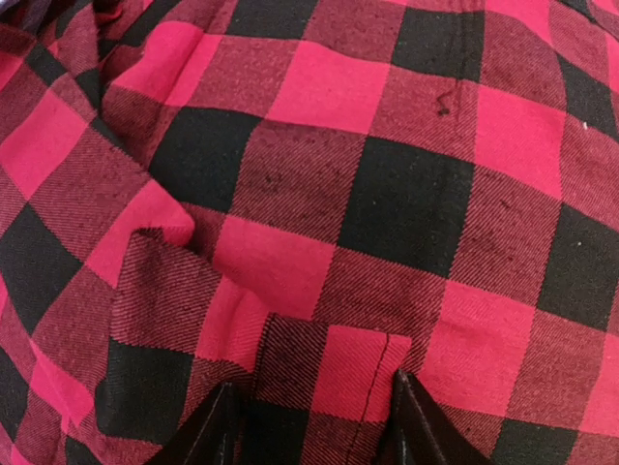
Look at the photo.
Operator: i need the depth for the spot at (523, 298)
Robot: about 9.5 cm
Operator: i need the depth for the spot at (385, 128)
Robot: about 11.3 cm
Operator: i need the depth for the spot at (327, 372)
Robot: about 8.6 cm
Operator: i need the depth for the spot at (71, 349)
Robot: about 9.2 cm
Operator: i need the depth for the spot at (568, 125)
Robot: about 10.1 cm
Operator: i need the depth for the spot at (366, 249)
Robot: about 10.6 cm
